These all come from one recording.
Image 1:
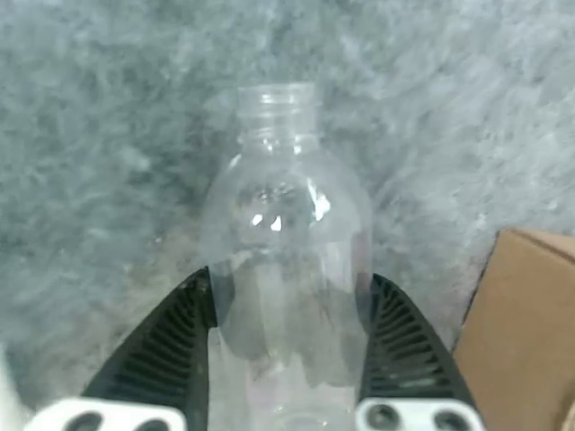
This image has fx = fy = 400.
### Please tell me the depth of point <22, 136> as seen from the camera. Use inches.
4.2

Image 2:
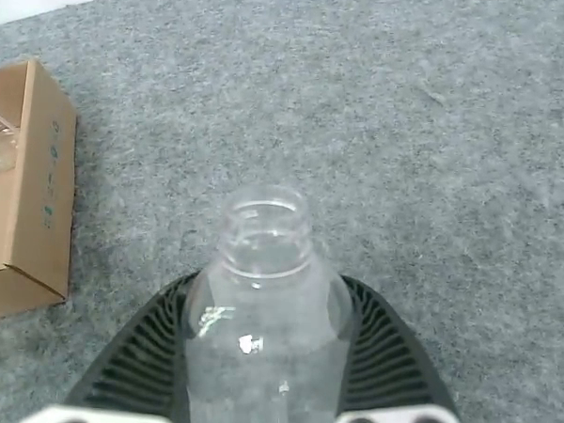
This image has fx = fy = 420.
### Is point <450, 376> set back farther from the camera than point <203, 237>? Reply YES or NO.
NO

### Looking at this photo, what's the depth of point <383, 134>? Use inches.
10.7

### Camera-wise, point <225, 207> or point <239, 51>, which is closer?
point <225, 207>

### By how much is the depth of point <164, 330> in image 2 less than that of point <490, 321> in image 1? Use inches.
1.4

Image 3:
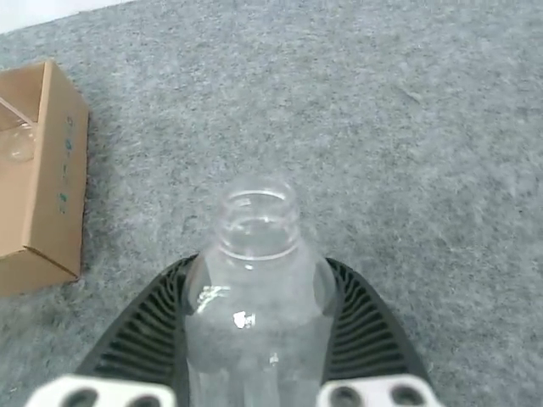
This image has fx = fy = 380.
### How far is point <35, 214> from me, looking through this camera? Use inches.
8.2

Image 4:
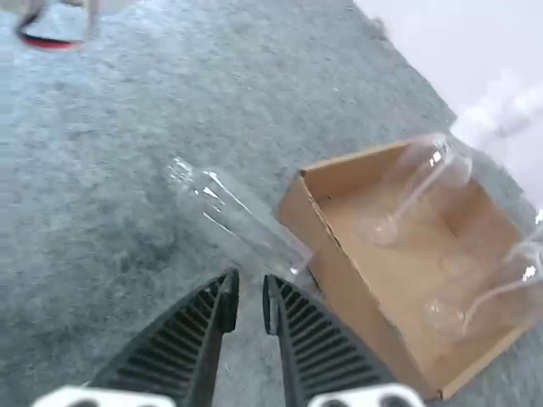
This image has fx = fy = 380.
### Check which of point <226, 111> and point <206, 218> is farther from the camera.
point <226, 111>

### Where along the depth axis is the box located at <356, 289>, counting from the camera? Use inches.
10.2

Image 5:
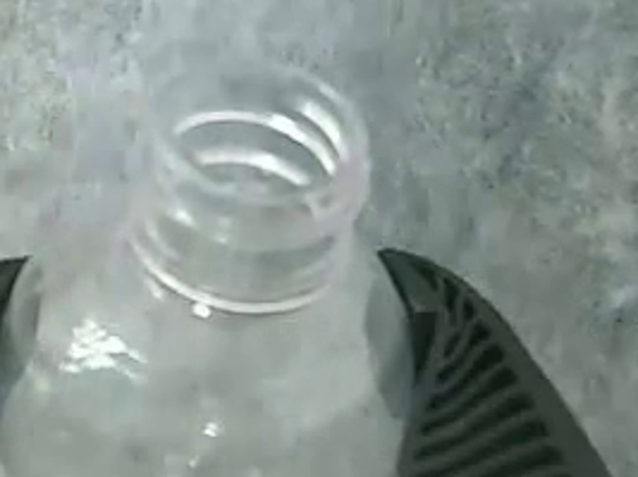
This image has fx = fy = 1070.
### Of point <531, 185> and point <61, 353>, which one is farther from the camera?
point <531, 185>

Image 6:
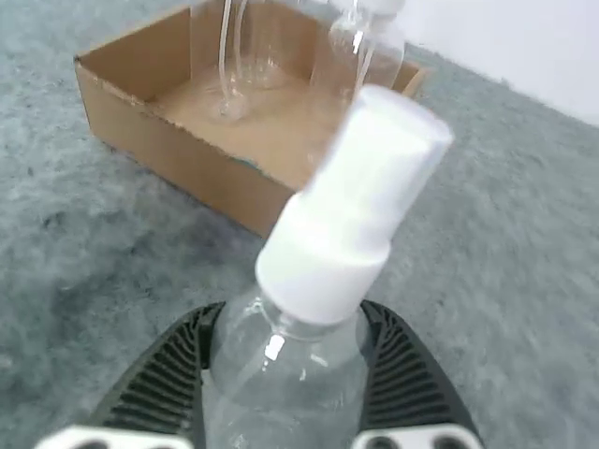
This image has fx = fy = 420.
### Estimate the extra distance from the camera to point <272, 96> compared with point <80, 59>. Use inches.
4.2

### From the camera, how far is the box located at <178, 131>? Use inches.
8.8

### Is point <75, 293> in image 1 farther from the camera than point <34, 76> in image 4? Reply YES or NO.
NO

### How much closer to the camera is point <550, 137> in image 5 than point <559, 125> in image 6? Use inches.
6.2

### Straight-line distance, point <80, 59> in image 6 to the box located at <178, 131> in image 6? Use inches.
3.0

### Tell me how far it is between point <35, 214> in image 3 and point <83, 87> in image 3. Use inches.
6.7

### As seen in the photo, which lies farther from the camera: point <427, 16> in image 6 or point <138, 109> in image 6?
point <427, 16> in image 6

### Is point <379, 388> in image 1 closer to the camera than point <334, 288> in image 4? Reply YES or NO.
YES

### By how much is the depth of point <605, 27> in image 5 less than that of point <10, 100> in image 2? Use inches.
4.6

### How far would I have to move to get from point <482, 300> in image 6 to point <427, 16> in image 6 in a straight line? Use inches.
13.7

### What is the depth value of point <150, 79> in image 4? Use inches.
13.2

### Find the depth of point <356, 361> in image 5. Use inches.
4.7

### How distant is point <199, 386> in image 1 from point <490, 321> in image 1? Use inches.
3.9

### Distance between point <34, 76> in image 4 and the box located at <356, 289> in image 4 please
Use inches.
11.7

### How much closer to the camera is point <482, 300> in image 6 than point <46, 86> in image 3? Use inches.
1.5

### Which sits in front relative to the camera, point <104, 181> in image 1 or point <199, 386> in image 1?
point <199, 386> in image 1

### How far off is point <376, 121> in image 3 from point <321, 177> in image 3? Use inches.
2.4

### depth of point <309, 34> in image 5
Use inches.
6.9

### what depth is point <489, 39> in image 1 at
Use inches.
4.6

